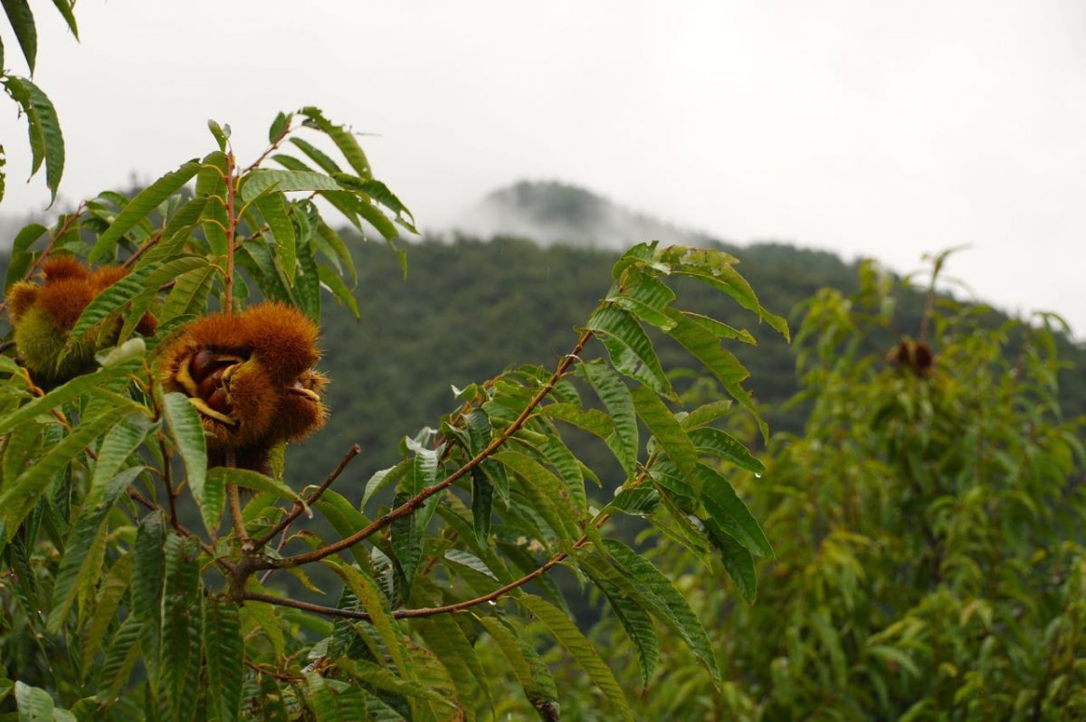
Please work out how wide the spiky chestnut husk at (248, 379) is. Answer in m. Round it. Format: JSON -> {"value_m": 0.11}
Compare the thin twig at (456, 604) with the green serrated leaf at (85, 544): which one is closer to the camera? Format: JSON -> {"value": "green serrated leaf"}
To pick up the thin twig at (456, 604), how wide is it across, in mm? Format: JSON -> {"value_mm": 5}
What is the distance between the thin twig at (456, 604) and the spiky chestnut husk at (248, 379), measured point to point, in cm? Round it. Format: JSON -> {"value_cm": 22}
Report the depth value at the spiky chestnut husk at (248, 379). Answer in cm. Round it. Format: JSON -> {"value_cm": 113}
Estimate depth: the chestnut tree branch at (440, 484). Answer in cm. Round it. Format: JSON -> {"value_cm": 117}
